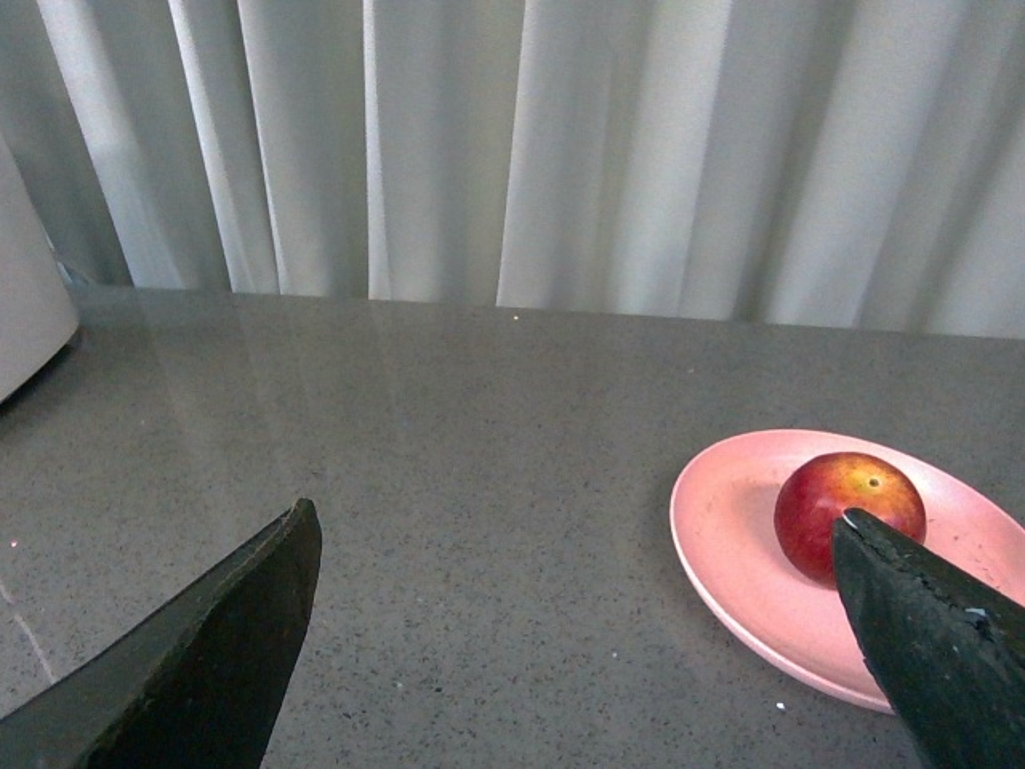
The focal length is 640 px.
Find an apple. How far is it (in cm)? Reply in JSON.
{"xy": [830, 484], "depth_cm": 36.6}
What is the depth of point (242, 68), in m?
0.623
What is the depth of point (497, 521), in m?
0.438
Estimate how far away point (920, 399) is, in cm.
57.1
